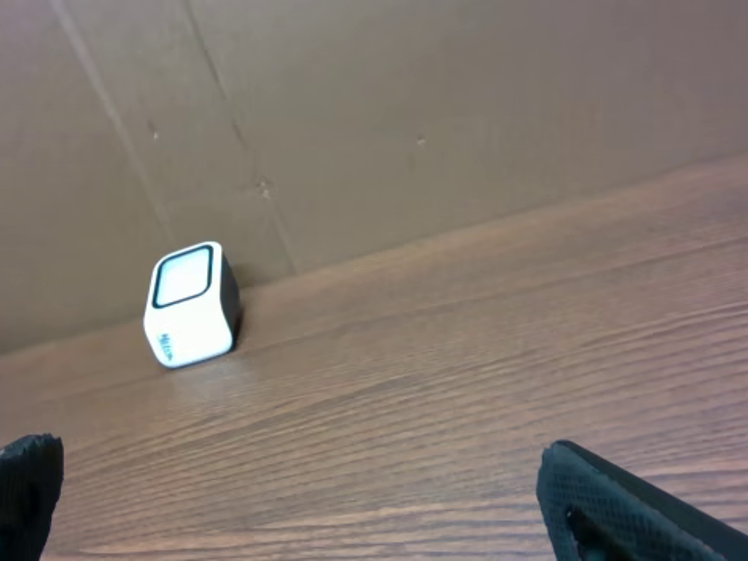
Q1. Given the gripper's current pointing direction, how far ahead of the fingertips is the boxy white scanner? Round it.
A1. around 0.40 m

Q2. How far left/right must the TCP travel to sit in line with the boxy white scanner? Round it.
A2. 0.11 m to the left

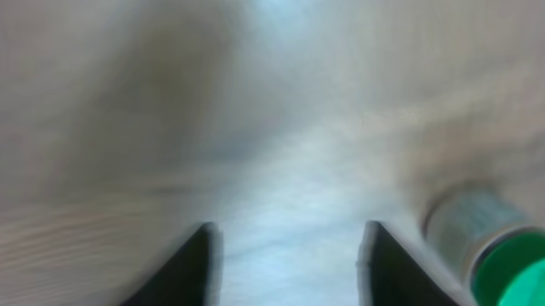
Q3. Given the gripper's current pointing direction, how far ahead of the fingertips is the green-lidded jar? Round it.
A3. around 0.08 m

Q4. How far left/right must the TCP travel to sit in line with the green-lidded jar? Round it.
A4. 0.14 m to the right

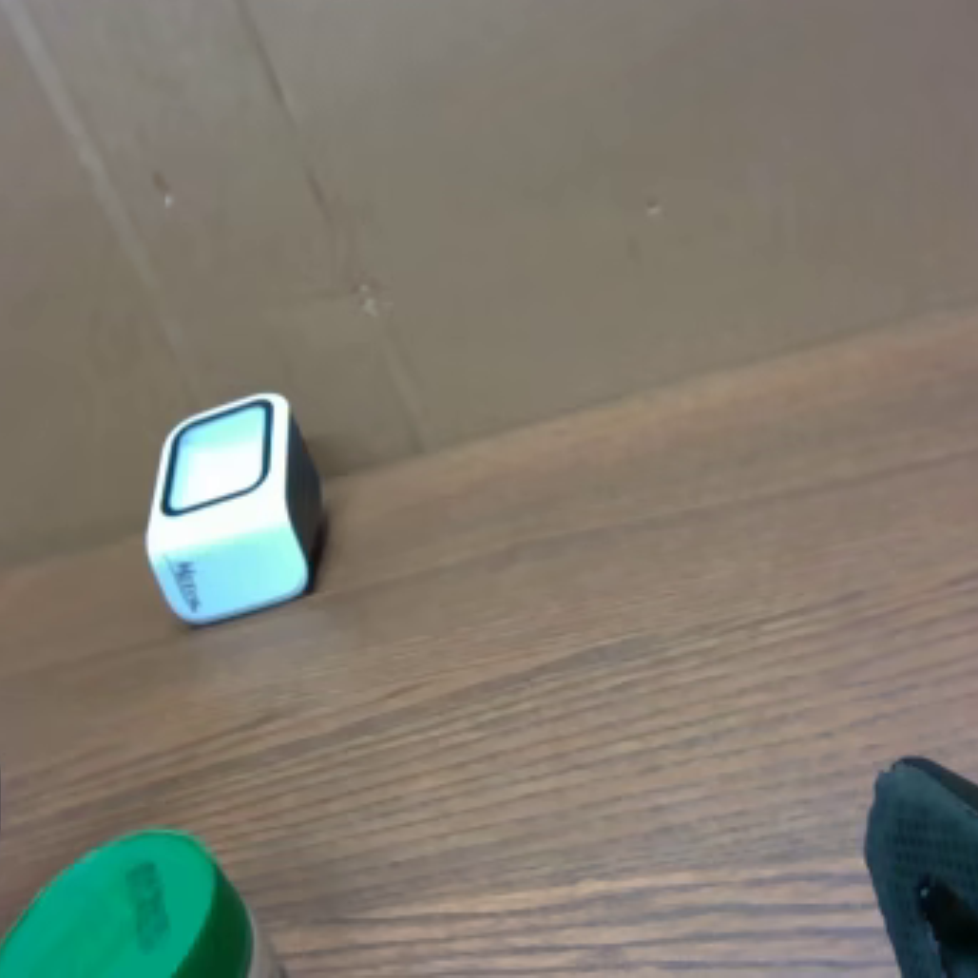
Q5. Given the gripper's current pointing direction, how far ahead of the fingertips is the boxy white scanner? Round it.
A5. around 0.40 m

Q6. How far left/right must the TCP travel to sit in line with the boxy white scanner? Round it.
A6. 0.11 m to the left

